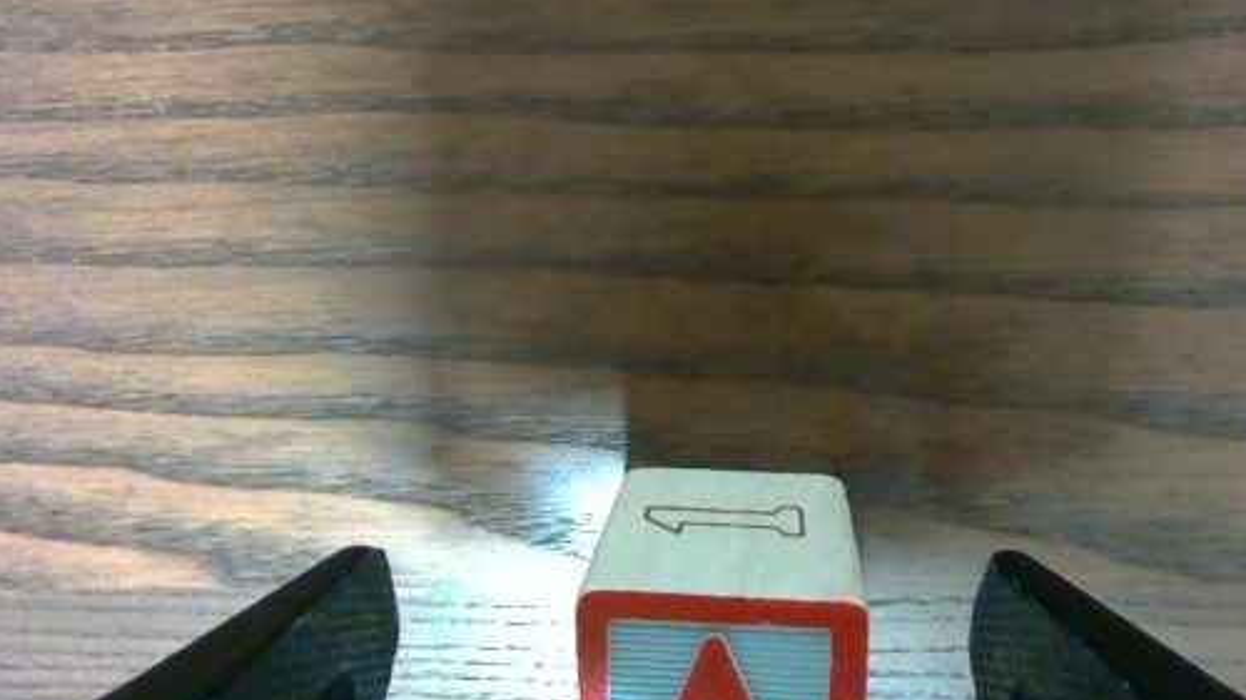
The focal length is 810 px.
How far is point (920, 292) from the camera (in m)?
0.102
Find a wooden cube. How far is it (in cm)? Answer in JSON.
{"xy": [723, 616], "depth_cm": 7.9}
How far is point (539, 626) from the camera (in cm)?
11.8
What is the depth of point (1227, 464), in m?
0.103
